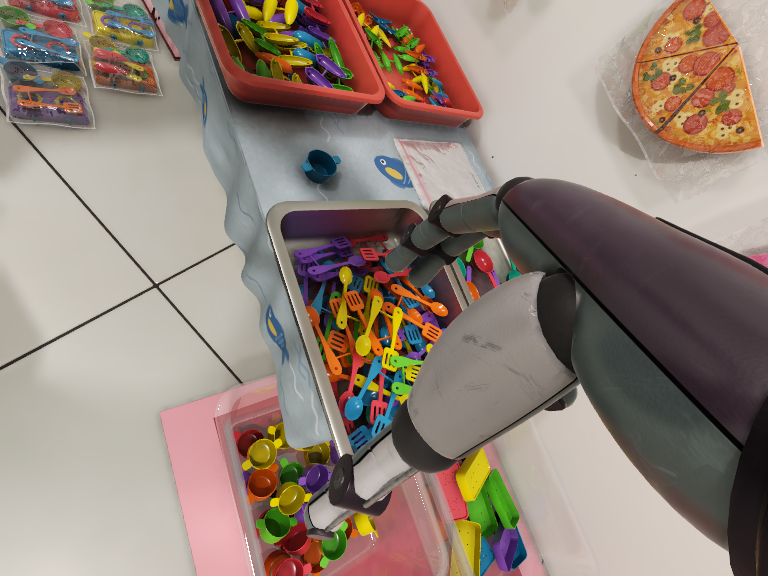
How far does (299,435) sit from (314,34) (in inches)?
21.95

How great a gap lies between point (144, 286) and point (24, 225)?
172 millimetres

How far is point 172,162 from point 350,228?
45.1 centimetres

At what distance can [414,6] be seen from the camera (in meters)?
0.738

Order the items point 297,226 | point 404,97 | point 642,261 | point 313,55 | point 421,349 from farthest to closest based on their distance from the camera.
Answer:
point 404,97, point 313,55, point 421,349, point 297,226, point 642,261

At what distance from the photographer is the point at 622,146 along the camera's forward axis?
21.74 inches

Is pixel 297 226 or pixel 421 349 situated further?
pixel 421 349

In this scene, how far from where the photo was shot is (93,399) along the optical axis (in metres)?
0.498

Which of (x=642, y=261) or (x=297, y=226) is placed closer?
(x=642, y=261)

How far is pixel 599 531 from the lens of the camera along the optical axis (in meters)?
0.675

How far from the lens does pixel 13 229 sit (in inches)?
20.62

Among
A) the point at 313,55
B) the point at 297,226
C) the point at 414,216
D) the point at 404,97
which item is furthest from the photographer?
the point at 404,97

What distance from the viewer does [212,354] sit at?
0.597m

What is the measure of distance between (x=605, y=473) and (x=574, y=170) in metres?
0.525

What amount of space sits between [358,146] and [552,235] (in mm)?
511

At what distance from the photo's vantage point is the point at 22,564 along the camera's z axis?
411 mm

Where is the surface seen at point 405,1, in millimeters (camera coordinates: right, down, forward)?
(42, -557, 721)

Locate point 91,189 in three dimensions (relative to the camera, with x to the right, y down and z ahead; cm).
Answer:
(-47.1, -15.9, 59.8)

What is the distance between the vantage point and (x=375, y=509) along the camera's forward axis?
12.6 cm

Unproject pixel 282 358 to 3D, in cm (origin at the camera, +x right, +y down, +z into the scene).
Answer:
(-12.3, 8.5, 44.9)

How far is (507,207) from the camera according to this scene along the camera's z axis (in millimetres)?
112

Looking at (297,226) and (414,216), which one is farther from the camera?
(414,216)

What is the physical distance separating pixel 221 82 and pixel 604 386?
542 millimetres
